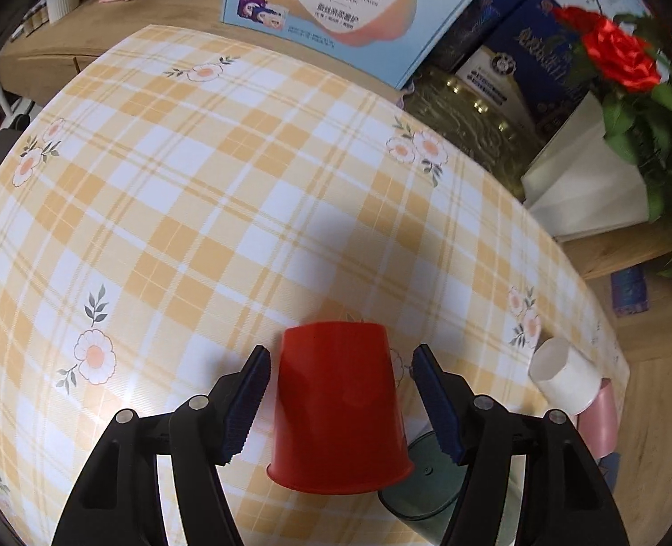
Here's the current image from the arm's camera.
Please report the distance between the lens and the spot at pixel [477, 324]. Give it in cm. 18.8
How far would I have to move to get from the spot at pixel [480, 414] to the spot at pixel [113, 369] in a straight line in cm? 16.5
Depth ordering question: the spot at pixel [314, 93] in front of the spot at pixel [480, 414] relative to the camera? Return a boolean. false
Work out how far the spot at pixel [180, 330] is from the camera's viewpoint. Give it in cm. 12.2
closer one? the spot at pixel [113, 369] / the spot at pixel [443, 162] spot at pixel [113, 369]
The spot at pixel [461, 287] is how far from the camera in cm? 19.0
